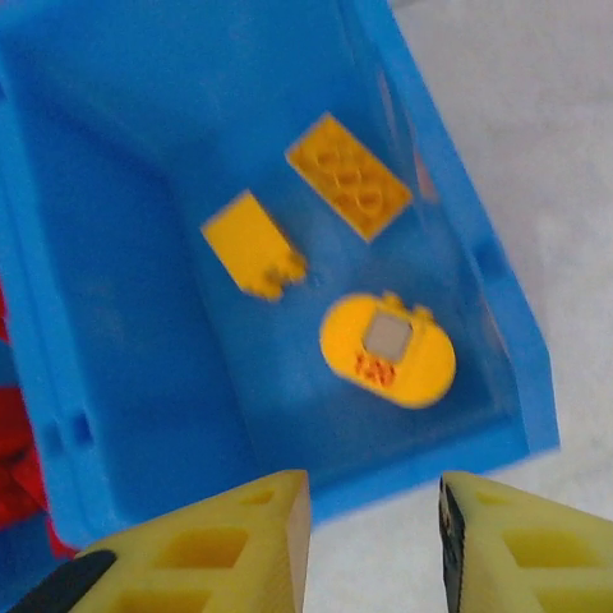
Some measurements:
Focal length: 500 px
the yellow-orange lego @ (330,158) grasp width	3 cm
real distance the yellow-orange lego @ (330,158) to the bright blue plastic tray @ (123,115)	11 cm
